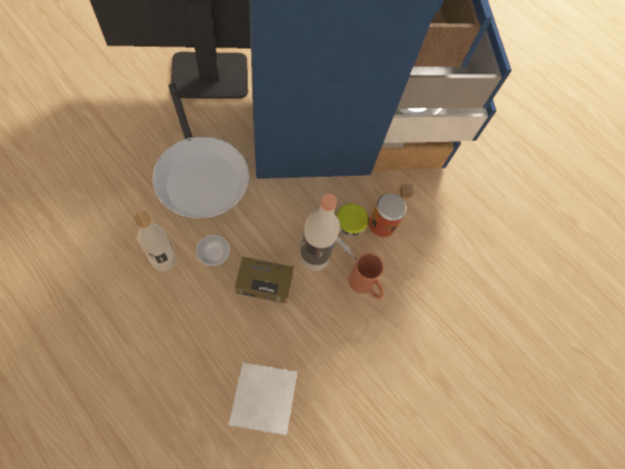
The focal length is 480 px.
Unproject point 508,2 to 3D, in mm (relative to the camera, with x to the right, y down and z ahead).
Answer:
(683, -810, 1659)

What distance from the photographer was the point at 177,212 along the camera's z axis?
1.164 metres

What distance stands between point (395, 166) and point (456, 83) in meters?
0.331

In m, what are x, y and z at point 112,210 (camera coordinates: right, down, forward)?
(-0.502, -0.060, 1.199)

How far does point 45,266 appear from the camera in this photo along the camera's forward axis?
44.29 inches

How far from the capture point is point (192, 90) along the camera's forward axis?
1.362 metres

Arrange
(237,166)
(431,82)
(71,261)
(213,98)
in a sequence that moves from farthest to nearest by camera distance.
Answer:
(213,98) > (237,166) > (71,261) > (431,82)

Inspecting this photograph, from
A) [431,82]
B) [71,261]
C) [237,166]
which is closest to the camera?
[431,82]

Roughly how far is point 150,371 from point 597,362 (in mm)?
1056

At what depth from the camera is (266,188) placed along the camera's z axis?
49.86 inches

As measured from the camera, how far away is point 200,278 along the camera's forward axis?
1.148 meters

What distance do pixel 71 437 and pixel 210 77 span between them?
3.177ft

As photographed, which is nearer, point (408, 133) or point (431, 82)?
point (431, 82)

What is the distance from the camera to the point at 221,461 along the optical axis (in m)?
0.992

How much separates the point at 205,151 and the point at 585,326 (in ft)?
3.536

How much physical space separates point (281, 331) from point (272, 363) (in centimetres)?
7.6

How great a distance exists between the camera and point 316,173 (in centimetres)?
127.8

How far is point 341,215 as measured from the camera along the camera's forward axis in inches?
47.83

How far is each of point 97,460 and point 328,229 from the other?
26.27 inches

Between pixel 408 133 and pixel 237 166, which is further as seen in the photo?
pixel 237 166

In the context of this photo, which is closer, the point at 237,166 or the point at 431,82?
the point at 431,82

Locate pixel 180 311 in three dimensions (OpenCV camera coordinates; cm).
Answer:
(-30.9, 17.9, 111.2)

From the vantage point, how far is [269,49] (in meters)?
0.864
